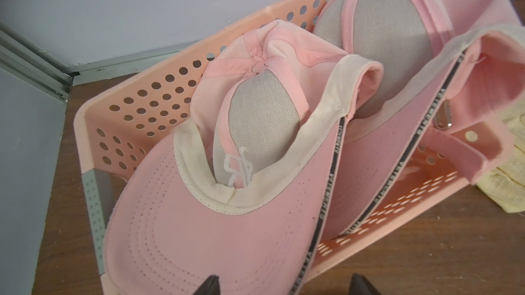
**If someone behind the camera can't find the brim seen at <172, 243>, should I say check to the right or left of the cream glove seen at <512, 184>?**
left

**If the photo were read like a map with north at the top, which of the brim seen at <172, 243> or the cream glove seen at <512, 184> would be further south?**
the brim

**To shift a zoomed-in viewing window from the cream glove seen at <512, 184> over to the pink cap seen at <231, 221>, would the window move left or right?**
left

**To spot the brim seen at <172, 243> near the beginning of an edge-to-edge sweep of the photo, should the sweep begin at the right or left edge?**
left

